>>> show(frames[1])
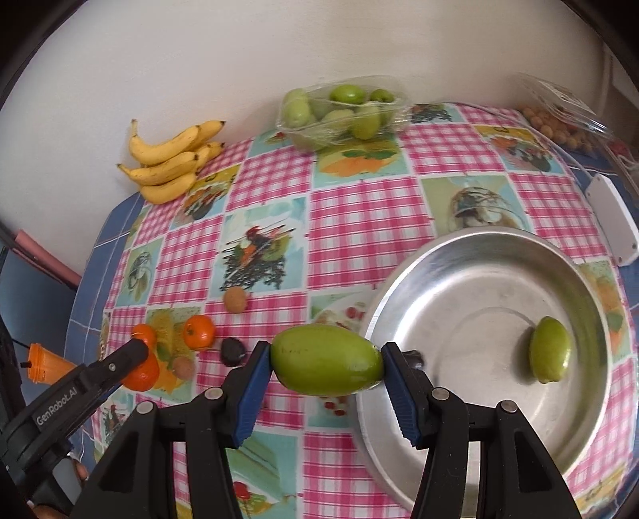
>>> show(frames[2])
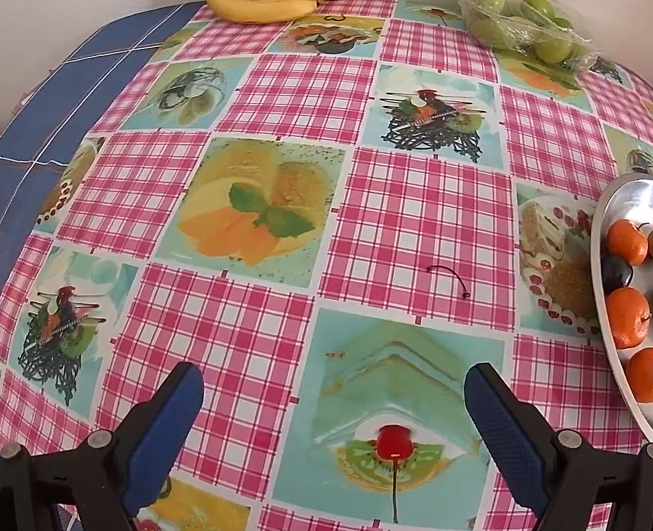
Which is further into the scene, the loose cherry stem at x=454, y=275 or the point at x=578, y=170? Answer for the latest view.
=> The point at x=578, y=170
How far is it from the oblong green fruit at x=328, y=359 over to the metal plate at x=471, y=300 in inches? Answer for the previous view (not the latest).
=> Approx. 5.7 inches
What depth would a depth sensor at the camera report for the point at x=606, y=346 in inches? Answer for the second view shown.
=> Approx. 5.9 inches
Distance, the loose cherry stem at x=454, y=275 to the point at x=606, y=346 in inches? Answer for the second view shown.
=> Approx. 4.2 inches
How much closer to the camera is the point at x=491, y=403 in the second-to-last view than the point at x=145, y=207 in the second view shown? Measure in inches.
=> 4.3 inches
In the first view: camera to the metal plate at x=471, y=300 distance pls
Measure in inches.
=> Approx. 7.1 inches
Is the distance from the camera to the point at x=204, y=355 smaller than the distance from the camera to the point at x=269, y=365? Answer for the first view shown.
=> No
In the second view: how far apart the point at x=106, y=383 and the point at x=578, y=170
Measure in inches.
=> Approx. 16.0 inches
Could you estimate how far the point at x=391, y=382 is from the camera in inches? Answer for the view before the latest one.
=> Approx. 3.9 inches
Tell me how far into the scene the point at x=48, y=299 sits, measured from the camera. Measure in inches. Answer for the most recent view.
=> Approx. 8.6 inches
